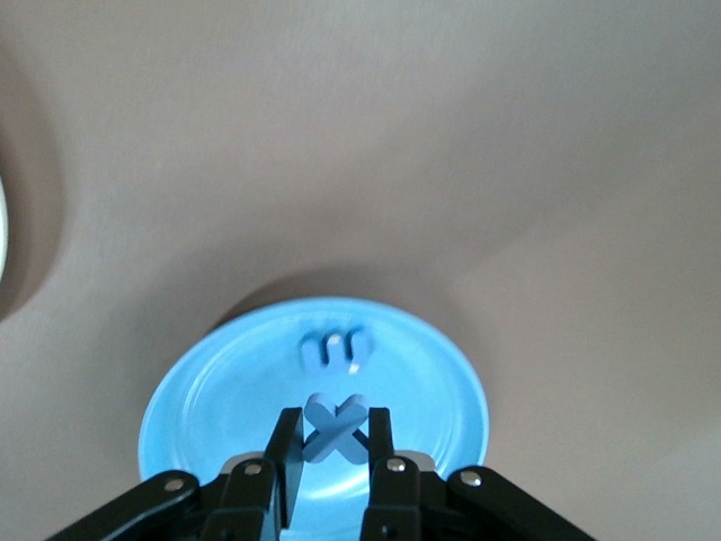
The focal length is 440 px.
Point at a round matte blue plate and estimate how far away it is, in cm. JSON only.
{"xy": [214, 410], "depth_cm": 25.1}
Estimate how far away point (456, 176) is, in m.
0.231
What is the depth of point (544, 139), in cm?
23.1
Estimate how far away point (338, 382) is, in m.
0.258
